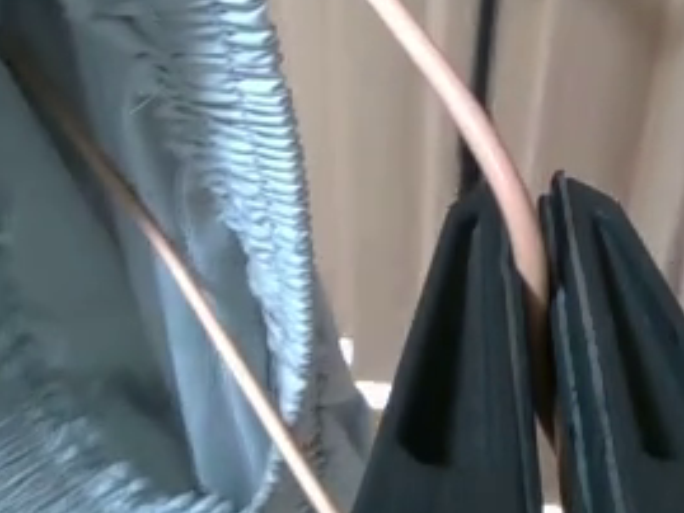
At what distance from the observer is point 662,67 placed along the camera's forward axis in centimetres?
76.4

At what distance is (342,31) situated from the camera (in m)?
1.108

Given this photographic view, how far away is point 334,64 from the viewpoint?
1164mm

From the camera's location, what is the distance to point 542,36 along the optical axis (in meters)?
0.831

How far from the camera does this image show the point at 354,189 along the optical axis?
1.278m

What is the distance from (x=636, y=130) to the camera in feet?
2.644

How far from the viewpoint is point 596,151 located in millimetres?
829

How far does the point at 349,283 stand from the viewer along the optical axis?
1.435 meters

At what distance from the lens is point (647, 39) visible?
0.744 metres
